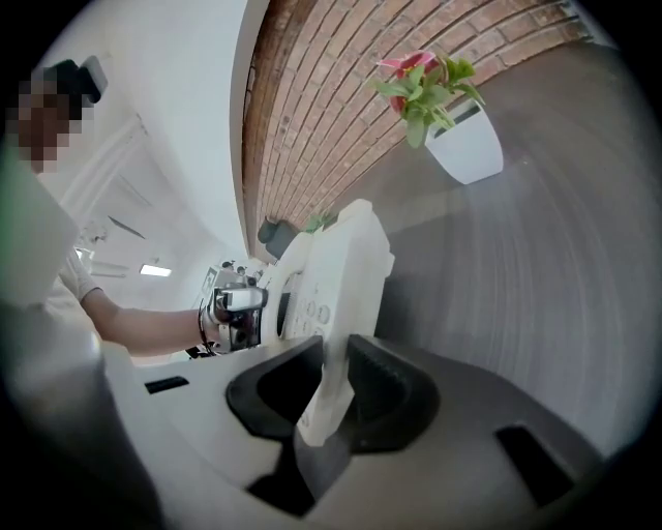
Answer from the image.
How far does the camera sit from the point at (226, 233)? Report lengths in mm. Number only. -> 2579
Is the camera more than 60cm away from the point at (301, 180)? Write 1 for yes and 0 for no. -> 1
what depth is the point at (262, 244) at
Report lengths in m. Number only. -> 2.671
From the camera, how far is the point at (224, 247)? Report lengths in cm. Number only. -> 399.7
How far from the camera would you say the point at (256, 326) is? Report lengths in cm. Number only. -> 24.0
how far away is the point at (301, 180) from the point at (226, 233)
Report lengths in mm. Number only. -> 2508
